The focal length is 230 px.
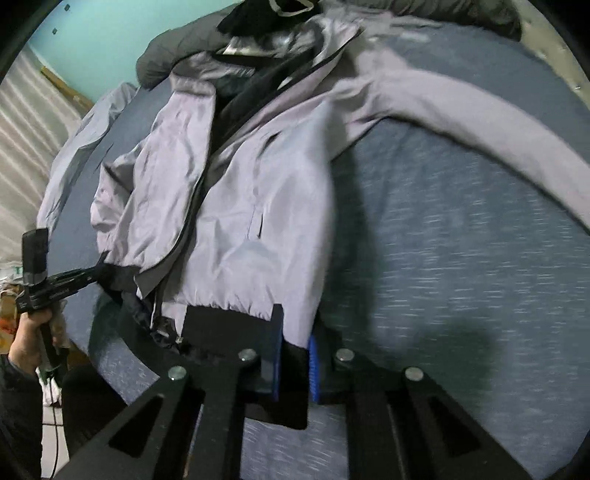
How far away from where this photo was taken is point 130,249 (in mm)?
281

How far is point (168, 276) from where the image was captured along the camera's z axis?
0.225 m

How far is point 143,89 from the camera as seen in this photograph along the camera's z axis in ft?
2.838

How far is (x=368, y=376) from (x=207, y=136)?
31.5cm

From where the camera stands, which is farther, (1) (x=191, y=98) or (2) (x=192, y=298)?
(1) (x=191, y=98)

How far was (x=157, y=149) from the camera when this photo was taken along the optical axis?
0.322m

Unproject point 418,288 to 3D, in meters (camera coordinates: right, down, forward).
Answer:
(0.102, 0.029, 0.162)

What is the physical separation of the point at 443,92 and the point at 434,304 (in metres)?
0.278

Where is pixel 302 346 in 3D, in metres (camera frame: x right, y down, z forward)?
(0.005, 0.048, 0.109)

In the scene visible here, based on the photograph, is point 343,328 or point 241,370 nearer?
point 241,370

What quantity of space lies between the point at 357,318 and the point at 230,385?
0.129m

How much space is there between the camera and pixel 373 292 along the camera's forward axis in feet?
0.570

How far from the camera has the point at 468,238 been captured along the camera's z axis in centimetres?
16.2

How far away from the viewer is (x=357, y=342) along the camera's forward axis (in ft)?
0.539

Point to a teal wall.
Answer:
(110,33)

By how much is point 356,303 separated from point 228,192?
0.166 m

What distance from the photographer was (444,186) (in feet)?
0.622

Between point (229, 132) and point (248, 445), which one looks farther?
point (229, 132)
